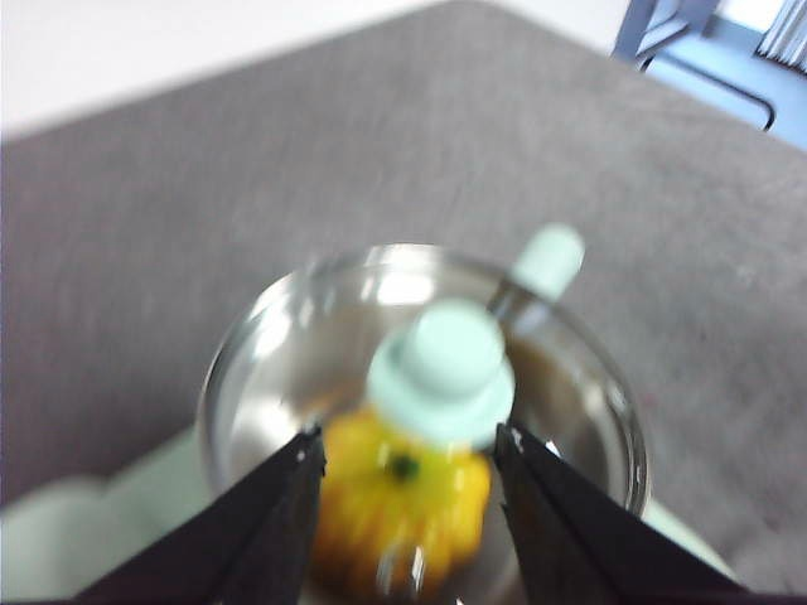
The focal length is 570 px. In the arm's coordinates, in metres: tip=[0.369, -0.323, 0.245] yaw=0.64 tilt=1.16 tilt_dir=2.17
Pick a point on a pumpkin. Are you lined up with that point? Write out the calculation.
Pumpkin: at (380, 506)
Spot straight below the gripper: (389, 599)
Offset right in the picture ~ -0.005 m
Offset up in the picture ~ 0.027 m
Picture right, in the arm's axes = (cos(yaw), sin(yaw)) = (cos(0.64), sin(0.64)) = (0.802, 0.597)
Picture up, in the arm's axes = (-sin(yaw), cos(yaw)) = (-0.597, 0.802)
Move = offset right * picture right + offset up * picture up = -0.005 * (0.802, 0.597) + 0.027 * (-0.597, 0.802) = (-0.020, 0.019) m
Target = tip + move = (0.369, -0.323) + (-0.020, 0.019) = (0.349, -0.304) m
Distance to move = sqrt((-0.020)**2 + 0.019**2) = 0.028 m
Lined up (within 0.02 m)? 0.028 >= 0.02, so no
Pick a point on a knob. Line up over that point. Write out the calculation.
Knob: at (441, 371)
Spot straight below the gripper: (389, 599)
Offset right in the picture ~ 0.011 m
Offset up in the picture ~ 0.039 m
Picture right, in the arm's axes = (cos(yaw), sin(yaw)) = (cos(0.64), sin(0.64)) = (0.802, 0.597)
Picture up, in the arm's axes = (-sin(yaw), cos(yaw)) = (-0.597, 0.802)
Move = offset right * picture right + offset up * picture up = 0.011 * (0.802, 0.597) + 0.039 * (-0.597, 0.802) = (-0.014, 0.038) m
Target = tip + move = (0.369, -0.323) + (-0.014, 0.038) = (0.355, -0.285) m
Distance to move = sqrt((-0.014)**2 + 0.038**2) = 0.040 m
Lined up to begin with (within 0.02 m)? 0.040 >= 0.02, so no
